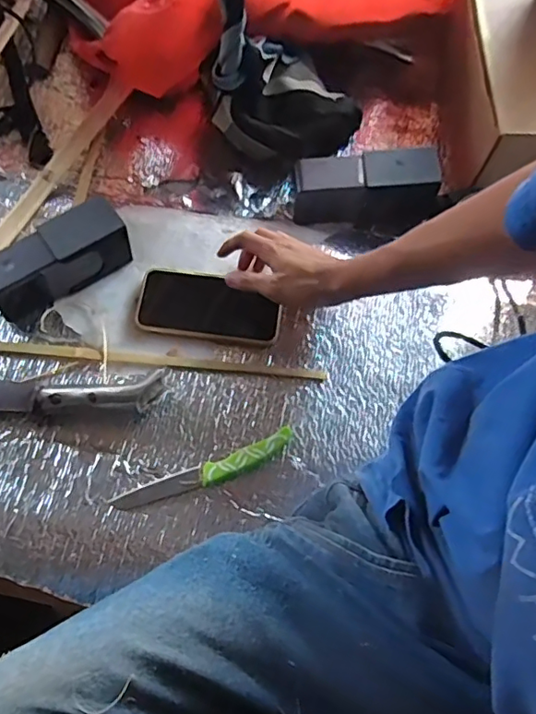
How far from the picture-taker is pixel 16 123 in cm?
74.3

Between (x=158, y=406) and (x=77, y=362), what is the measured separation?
9.9cm

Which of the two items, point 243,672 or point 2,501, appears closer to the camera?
point 243,672

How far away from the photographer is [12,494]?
0.47m

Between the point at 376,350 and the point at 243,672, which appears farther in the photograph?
the point at 376,350

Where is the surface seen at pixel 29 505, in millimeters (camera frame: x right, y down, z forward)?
(-226, 141, 470)

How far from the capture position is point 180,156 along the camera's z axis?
717 mm

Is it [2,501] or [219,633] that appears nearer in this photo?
[219,633]

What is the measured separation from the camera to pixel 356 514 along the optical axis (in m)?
0.38

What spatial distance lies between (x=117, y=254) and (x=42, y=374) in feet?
0.51

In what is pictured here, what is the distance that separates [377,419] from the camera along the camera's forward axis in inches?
21.59

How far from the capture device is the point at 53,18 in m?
0.81

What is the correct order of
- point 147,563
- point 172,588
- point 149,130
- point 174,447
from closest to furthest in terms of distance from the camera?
point 172,588, point 147,563, point 174,447, point 149,130

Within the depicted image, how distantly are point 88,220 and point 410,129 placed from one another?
1.427ft

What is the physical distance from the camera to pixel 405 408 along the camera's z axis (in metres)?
0.43

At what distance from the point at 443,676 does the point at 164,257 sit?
48.6cm

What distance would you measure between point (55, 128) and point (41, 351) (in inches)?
13.98

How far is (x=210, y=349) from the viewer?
1.865ft

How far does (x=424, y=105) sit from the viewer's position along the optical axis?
777 millimetres

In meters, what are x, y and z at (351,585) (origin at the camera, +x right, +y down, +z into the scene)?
(0.054, 0.150, 0.342)

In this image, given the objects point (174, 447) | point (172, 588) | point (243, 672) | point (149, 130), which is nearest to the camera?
point (243, 672)

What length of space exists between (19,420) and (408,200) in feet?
1.60

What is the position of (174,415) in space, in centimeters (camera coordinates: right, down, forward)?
(-9.5, 6.1, 53.1)
